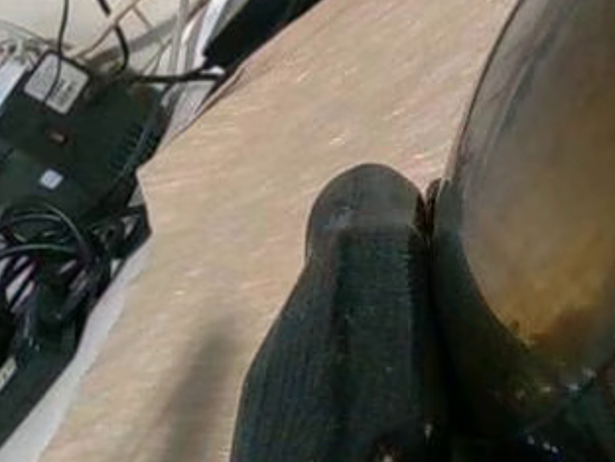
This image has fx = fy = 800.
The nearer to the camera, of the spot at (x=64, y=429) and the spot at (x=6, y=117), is the spot at (x=64, y=429).
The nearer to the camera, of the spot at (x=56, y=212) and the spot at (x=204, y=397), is the spot at (x=204, y=397).
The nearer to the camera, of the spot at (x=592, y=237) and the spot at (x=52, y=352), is the spot at (x=592, y=237).
